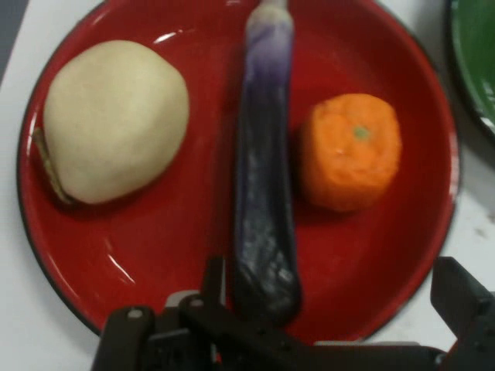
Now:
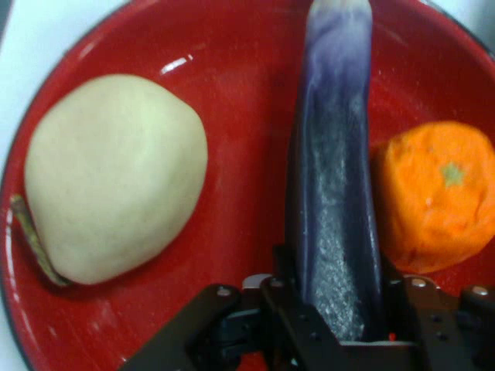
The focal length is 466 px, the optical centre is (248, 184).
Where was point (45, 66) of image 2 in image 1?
[60, 31]
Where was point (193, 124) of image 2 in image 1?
[177, 82]
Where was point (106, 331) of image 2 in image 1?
[100, 243]
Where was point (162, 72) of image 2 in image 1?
[157, 41]
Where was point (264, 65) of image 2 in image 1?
[239, 42]
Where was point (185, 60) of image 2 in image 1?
[174, 33]
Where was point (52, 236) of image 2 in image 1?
[63, 161]
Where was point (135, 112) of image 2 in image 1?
[131, 69]
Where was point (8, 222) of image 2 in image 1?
[28, 150]
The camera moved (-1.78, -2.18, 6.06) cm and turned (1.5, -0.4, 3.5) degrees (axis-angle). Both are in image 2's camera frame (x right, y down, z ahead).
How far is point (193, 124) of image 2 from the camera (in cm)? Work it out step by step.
Match in image 1: (177, 82)
Lens distortion: small
With the camera's turn undone = (177, 82) rotated by (-1.5, 0.4, -3.5) degrees = (175, 99)
Shift in y = 99 - 124 = -25 px
Pixels from centre = 99 - 184 = -85 px
Depth = (focal length * move down - pixels from centre * move ahead) / shift = (466 * (-2.18) - (-85) * 6.06) / (-25) = (-1015.88 - (-515.1)) / (-25) = -500.78 / (-25) = 20.0 cm
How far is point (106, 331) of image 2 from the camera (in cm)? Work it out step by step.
Match in image 1: (100, 243)
Lens distortion: small
With the camera's turn undone = (100, 243) rotated by (-1.5, 0.4, -3.5) degrees = (107, 264)
Shift in y = 264 - 331 = -67 px
Pixels from centre = 264 - 184 = 80 px
Depth = (focal length * move down - pixels from centre * move ahead) / shift = (466 * (-2.18) - 80 * 6.06) / (-67) = (-1015.88 - 484.8) / (-67) = -1500.68 / (-67) = 22.4 cm
